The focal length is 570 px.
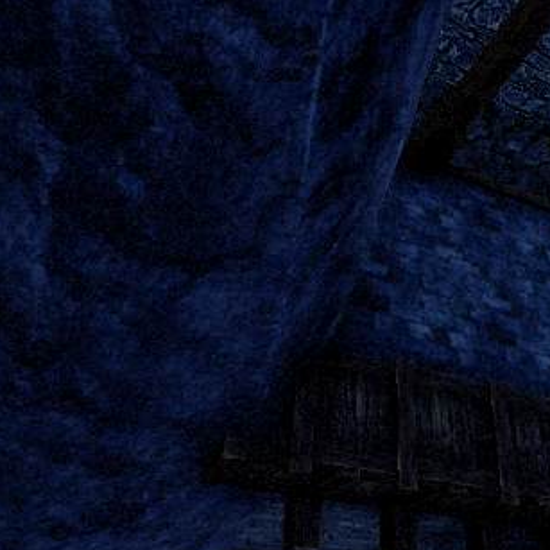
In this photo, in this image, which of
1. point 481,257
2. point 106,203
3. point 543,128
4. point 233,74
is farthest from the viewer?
point 543,128

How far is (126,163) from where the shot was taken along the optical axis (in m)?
2.71

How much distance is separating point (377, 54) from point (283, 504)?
4.41 m

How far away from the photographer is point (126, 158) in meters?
2.69

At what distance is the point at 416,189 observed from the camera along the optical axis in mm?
6411

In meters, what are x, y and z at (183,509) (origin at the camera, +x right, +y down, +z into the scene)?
(-0.77, 2.05, 4.96)

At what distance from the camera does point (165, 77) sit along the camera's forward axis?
2509 millimetres

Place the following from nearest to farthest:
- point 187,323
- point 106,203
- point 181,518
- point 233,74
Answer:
point 233,74 → point 106,203 → point 187,323 → point 181,518

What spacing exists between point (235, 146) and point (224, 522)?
4.04 metres

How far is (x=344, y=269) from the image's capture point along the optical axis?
13.8 feet

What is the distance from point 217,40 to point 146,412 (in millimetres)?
2452

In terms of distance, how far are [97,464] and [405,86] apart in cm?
322

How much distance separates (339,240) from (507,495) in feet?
9.03

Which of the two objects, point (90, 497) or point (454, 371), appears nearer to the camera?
point (90, 497)

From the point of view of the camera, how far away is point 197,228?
10.1 ft

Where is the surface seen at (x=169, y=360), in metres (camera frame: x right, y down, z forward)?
(-0.64, 0.55, 3.67)

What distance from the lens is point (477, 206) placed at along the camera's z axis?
260 inches

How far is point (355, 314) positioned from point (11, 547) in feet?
10.7

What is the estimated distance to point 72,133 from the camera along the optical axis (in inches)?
100

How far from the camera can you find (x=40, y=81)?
7.87 feet

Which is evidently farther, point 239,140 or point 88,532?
point 88,532

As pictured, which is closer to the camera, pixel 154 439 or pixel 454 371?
pixel 154 439

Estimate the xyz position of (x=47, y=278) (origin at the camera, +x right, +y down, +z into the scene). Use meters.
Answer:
(-1.08, 0.03, 2.93)
